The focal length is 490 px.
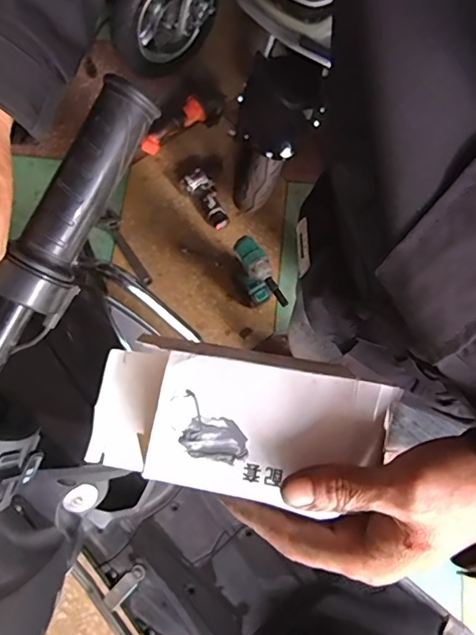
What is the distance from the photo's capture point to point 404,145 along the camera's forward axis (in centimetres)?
21.4

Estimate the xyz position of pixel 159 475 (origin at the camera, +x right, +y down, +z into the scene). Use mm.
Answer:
(-44, 88, 273)

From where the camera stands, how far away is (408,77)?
0.670 ft

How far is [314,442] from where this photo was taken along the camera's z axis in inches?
10.78

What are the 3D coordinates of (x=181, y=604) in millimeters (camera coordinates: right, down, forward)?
(-106, 536, 921)

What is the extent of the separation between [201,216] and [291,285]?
35.9 centimetres

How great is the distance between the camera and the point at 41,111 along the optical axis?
11.06 inches

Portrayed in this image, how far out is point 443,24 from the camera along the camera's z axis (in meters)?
0.192

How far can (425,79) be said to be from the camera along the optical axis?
202 millimetres

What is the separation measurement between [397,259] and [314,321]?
8.87 inches

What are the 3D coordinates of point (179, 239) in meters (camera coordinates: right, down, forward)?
(-0.180, -0.238, 1.504)

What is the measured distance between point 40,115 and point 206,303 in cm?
115.0

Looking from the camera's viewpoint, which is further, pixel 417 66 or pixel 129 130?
pixel 129 130

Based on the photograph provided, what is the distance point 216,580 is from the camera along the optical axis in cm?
92.2

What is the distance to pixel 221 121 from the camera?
5.298ft

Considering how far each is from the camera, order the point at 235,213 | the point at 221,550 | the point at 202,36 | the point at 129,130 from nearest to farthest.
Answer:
the point at 129,130, the point at 221,550, the point at 235,213, the point at 202,36

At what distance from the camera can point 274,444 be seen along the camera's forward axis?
0.273 meters

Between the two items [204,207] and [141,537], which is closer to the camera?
[141,537]

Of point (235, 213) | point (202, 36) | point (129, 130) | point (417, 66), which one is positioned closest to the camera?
point (417, 66)

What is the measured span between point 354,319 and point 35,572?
32.4 centimetres

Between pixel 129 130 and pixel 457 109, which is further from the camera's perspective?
pixel 129 130

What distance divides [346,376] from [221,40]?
175.8 cm

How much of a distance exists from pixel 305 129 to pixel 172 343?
3.677 ft
